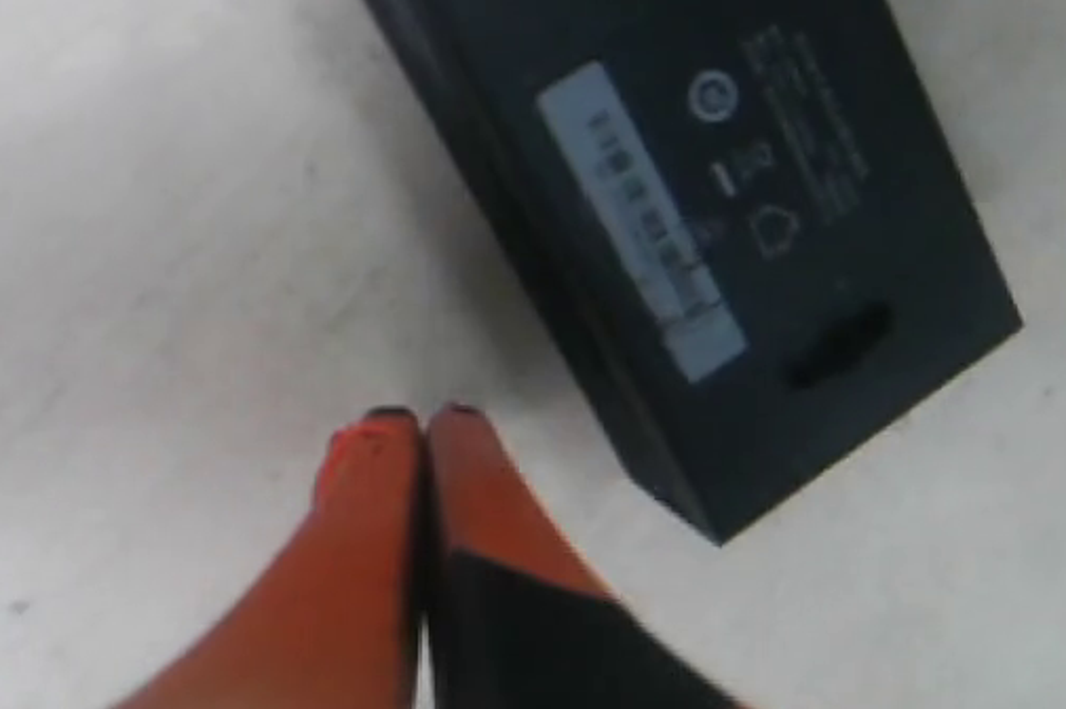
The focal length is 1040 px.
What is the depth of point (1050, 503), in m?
0.170
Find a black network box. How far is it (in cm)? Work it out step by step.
Position in the image: (651, 47)
Edges: (516, 265), (904, 48)
Apparent span = sqrt((904 - 516)^2 + (265 - 48)^2) = 445 px
Physical span: about 5.2 cm
Depth = focal length * physical span / apparent span = 1040 * 5.2 / 445 = 12.2 cm
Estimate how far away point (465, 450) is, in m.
0.103
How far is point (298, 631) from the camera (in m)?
0.073
